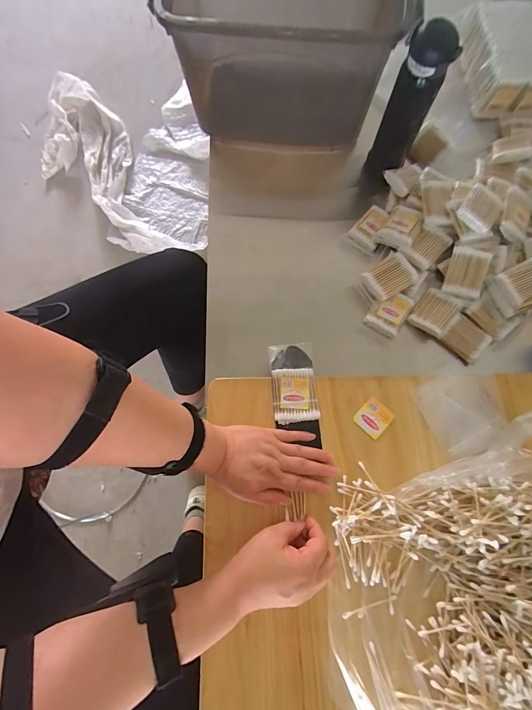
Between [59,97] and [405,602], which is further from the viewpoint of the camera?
[59,97]

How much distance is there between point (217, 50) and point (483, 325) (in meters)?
0.599

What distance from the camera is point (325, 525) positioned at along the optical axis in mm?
410

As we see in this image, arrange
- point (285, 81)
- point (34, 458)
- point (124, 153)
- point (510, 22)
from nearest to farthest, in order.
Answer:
point (34, 458) < point (285, 81) < point (510, 22) < point (124, 153)

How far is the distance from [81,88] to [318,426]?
4.815ft

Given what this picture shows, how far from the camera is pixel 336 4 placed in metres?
0.723

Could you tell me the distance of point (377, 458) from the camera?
1.432ft

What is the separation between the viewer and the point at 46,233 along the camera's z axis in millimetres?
1141

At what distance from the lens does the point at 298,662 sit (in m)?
0.373

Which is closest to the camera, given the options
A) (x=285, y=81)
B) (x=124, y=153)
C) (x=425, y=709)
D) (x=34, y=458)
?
(x=34, y=458)

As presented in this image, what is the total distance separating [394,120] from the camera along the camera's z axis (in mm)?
522

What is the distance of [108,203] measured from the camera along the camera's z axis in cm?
108.0

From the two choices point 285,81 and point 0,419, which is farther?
point 285,81

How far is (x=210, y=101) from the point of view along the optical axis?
645mm

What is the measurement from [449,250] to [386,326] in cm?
17.0

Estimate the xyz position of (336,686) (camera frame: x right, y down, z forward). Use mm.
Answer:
(79, 372, 362)

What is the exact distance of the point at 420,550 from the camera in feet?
1.302

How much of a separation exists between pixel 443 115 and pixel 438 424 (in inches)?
26.15

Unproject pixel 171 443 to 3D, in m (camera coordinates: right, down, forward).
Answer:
(-0.091, 0.085, 0.310)

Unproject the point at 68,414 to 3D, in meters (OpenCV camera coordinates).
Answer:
(-0.130, 0.039, 0.213)

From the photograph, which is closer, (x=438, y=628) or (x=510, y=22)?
(x=438, y=628)

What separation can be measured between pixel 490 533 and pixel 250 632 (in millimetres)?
306

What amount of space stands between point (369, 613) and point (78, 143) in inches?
58.32
